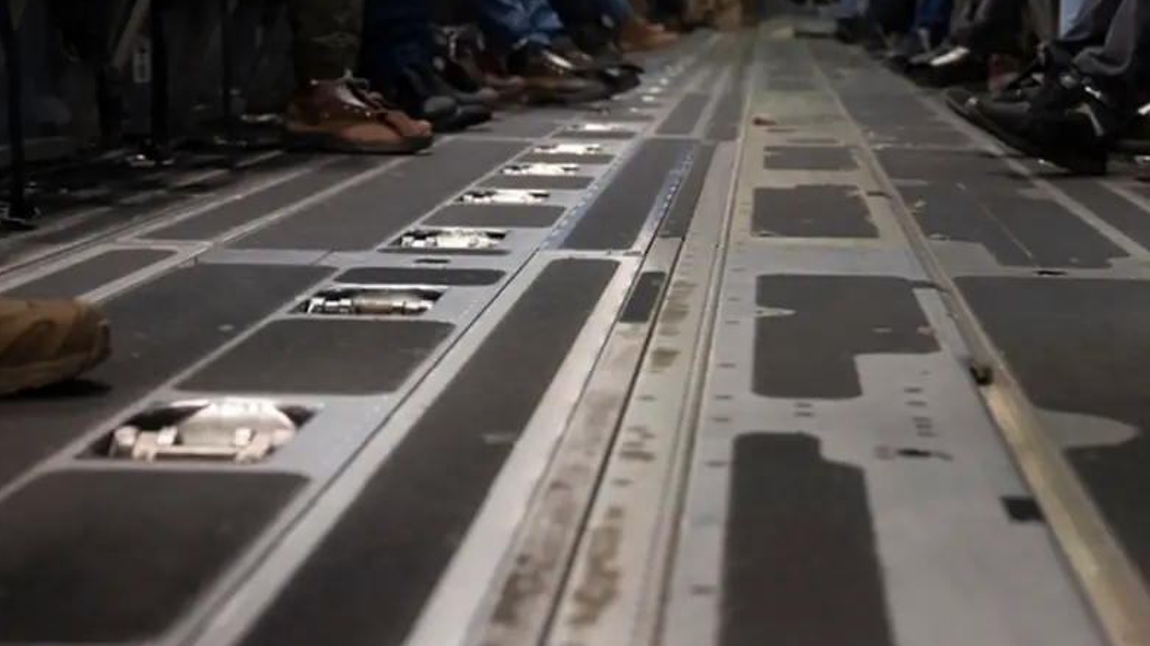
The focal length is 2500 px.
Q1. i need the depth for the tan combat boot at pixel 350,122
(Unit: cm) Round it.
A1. 407 cm

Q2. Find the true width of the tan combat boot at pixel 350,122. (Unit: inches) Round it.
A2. 5 in

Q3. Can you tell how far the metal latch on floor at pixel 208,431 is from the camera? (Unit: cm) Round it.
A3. 244 cm

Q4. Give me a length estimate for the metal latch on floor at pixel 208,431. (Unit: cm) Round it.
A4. 20 cm

